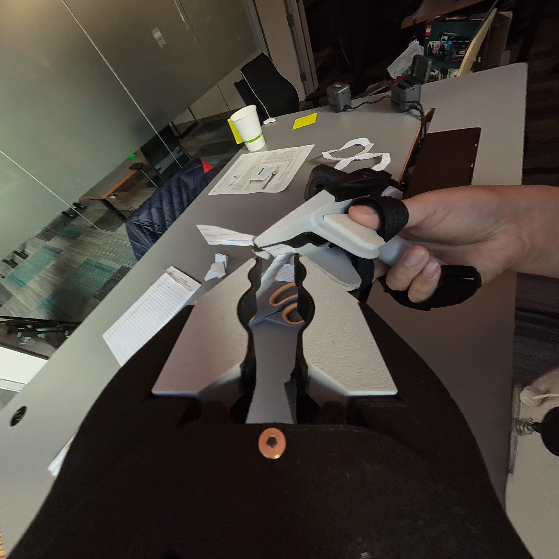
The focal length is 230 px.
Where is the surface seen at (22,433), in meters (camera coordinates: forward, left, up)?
(0.419, 0.459, -0.275)

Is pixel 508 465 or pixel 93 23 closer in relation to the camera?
pixel 508 465

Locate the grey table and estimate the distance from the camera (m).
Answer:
[442, 343], 0.278 m

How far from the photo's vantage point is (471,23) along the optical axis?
106.5 cm

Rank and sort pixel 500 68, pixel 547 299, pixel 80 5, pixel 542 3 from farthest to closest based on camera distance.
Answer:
1. pixel 80 5
2. pixel 542 3
3. pixel 547 299
4. pixel 500 68

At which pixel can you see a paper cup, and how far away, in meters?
[249,127], 0.743 meters

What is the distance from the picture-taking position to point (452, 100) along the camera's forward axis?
1.860ft

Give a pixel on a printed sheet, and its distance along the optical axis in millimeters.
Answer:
(263, 169), 707 millimeters

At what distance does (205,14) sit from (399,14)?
179.7 centimetres

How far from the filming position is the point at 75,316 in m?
2.483

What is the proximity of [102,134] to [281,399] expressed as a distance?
226.6 centimetres

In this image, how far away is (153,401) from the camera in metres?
0.062

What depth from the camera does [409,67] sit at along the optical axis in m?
2.230

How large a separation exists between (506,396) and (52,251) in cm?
535.8

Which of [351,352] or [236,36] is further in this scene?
[236,36]

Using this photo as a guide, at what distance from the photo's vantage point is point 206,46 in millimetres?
2222

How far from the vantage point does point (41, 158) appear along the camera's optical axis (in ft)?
4.871

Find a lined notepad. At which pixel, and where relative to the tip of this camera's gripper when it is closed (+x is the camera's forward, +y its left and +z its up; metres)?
[151,314], offset (0.331, 0.263, -0.087)

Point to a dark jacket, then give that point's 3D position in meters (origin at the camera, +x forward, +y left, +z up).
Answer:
(163, 205), at (0.972, 0.481, 0.305)

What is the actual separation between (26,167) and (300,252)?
6.970 ft

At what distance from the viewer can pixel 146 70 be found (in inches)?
73.18

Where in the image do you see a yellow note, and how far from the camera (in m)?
(304, 121), 0.808 m

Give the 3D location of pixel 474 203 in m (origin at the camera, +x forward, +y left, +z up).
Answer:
(0.155, -0.129, 0.050)
